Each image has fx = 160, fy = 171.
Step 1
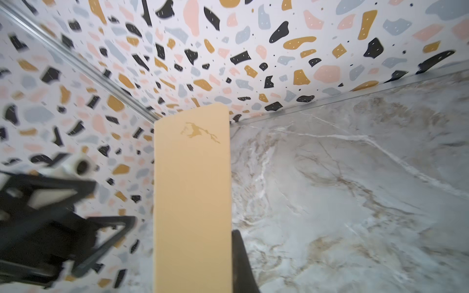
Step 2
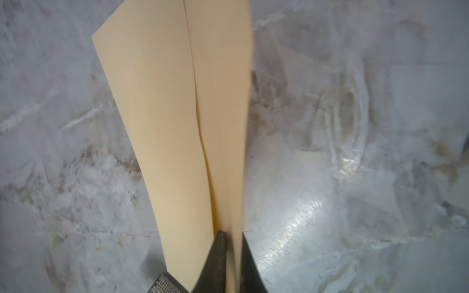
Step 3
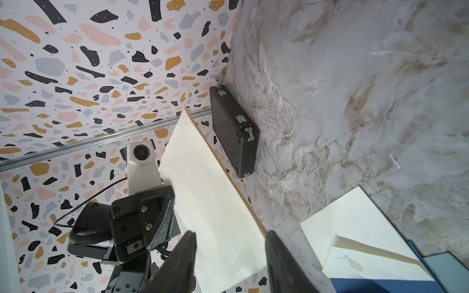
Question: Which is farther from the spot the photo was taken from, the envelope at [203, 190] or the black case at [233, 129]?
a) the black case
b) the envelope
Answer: a) the black case

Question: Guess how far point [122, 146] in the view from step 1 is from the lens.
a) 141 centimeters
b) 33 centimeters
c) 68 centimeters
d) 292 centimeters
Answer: c) 68 centimeters

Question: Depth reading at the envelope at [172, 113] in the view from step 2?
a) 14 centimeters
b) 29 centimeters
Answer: a) 14 centimeters

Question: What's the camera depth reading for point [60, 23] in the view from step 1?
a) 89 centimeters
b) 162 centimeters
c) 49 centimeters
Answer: c) 49 centimeters

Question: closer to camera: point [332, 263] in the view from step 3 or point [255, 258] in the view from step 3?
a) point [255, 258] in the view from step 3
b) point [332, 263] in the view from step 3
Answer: a) point [255, 258] in the view from step 3

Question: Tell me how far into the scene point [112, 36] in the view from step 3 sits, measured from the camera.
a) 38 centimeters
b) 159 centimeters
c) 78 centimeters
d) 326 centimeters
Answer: a) 38 centimeters

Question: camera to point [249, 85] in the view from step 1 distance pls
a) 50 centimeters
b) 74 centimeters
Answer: a) 50 centimeters

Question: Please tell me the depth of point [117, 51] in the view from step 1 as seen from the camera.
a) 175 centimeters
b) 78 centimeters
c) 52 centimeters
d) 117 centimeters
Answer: c) 52 centimeters

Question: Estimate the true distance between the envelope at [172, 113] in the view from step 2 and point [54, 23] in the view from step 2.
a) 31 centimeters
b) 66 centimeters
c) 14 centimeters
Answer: c) 14 centimeters

